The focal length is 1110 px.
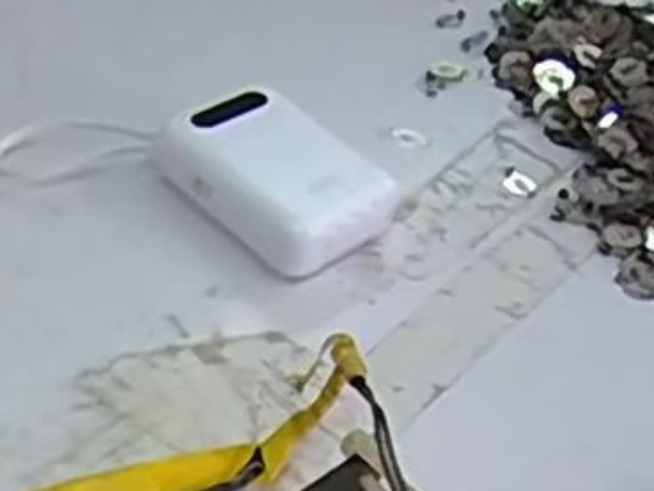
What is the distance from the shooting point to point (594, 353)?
1.586ft

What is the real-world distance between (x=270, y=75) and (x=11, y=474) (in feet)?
0.977

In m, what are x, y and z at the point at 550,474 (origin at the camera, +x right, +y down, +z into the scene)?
(0.086, 0.088, 0.432)

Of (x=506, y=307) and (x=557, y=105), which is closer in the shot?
(x=506, y=307)

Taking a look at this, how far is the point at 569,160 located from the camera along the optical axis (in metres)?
0.588

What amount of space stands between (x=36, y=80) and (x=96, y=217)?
0.396 ft

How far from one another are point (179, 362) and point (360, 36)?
295 mm

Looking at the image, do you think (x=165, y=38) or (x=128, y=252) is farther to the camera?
(x=165, y=38)

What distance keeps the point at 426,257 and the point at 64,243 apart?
167mm

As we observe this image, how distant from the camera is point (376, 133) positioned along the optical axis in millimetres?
598

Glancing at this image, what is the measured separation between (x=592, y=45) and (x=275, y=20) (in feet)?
0.624

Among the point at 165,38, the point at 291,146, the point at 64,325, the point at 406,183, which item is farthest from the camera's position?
the point at 165,38

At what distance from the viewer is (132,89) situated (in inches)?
23.41

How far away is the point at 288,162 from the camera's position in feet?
1.656

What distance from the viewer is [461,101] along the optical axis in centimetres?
62.4

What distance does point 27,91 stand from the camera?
584mm

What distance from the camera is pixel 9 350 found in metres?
0.449

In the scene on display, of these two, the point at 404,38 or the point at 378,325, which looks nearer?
the point at 378,325

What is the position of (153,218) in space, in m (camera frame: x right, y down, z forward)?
(-0.082, -0.013, 0.518)

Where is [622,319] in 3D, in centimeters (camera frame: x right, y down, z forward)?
(13.3, 3.3, 50.2)

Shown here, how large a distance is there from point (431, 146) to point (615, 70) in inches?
4.74

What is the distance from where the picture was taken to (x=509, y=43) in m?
0.661

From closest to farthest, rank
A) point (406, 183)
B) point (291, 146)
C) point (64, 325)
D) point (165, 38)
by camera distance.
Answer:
point (64, 325), point (291, 146), point (406, 183), point (165, 38)
